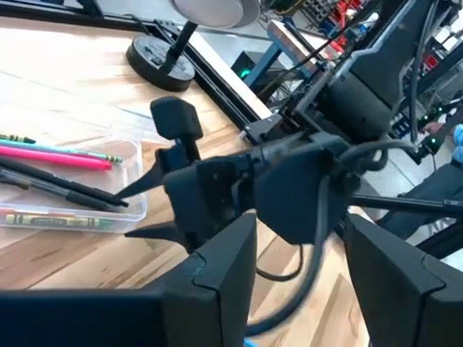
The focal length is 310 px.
Q1. What is the separation between the fingertips and the black pen near (2,162) (cm)? No need to be exact. Answer in JSON.
A1. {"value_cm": 35}

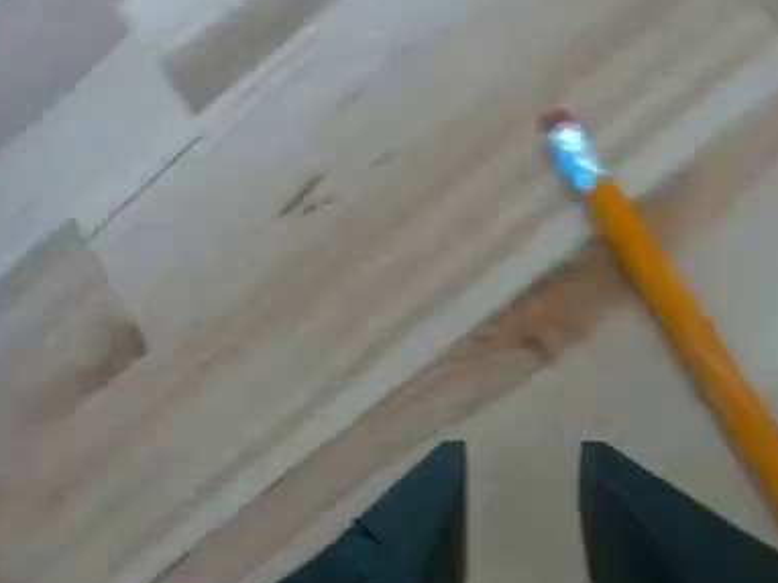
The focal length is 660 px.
Q2. What is the separation between the fingertips and the orange pencil near (762,447) (cm)? No need to be exact. Answer in JSON.
A2. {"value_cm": 4}

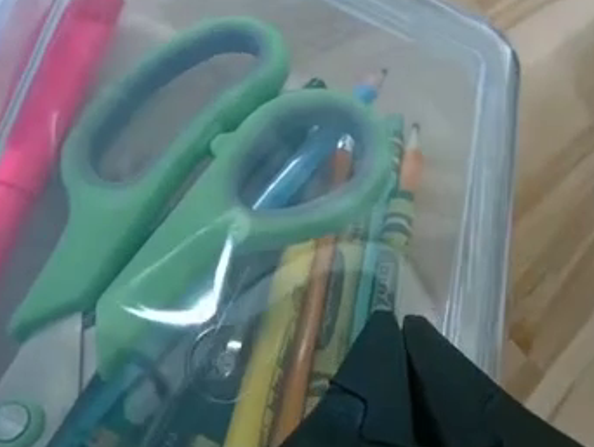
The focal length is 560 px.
Q3. What is the separation between the fingertips and the green scissors near (131,279) (cm)? No need to be exact. Answer in JSON.
A3. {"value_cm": 6}

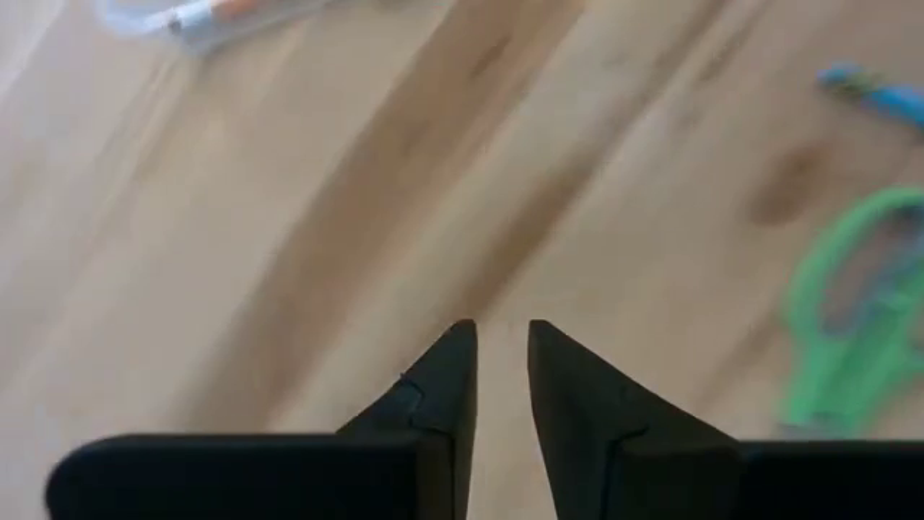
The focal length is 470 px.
Q4. What is the separation between the fingertips and the scissors near (861,360) (cm)? No need to be exact. Answer in JSON.
A4. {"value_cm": 16}

